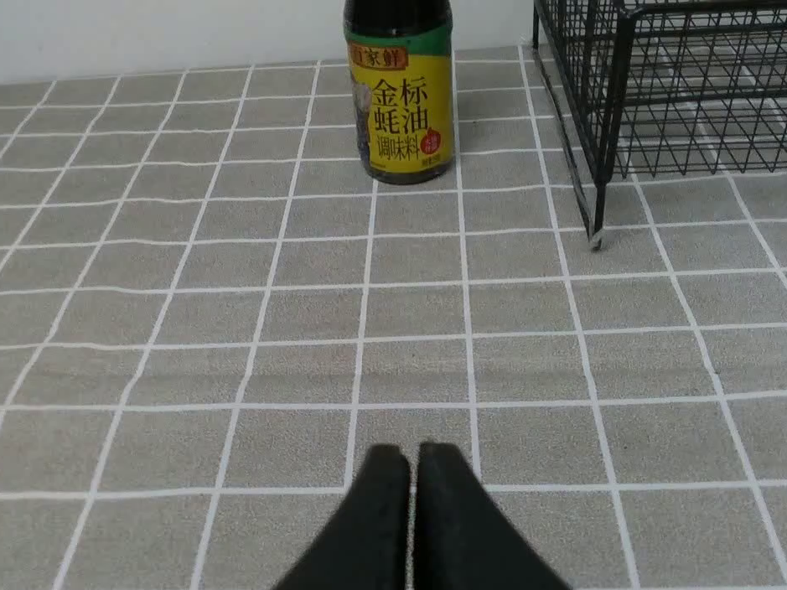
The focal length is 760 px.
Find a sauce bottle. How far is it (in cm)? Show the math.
Position in the image: (401, 105)
Edge pixels: (353, 93), (452, 90)
Span in the image = sqrt((452 - 353)^2 + (93 - 90)^2) = 99 px
Real span: about 5.5 cm
Distance from the camera = focal length * real span / span in the image = 760 * 5.5 / 99 = 42.2 cm
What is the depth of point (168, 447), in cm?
30.4
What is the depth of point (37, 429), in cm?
31.4
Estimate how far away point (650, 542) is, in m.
0.261
